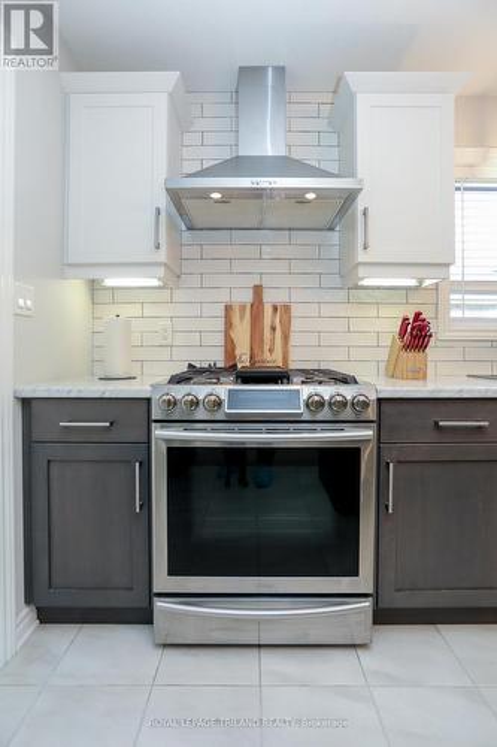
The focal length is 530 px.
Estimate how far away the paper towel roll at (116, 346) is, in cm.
250.8
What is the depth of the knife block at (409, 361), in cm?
250.6
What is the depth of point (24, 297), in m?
1.988
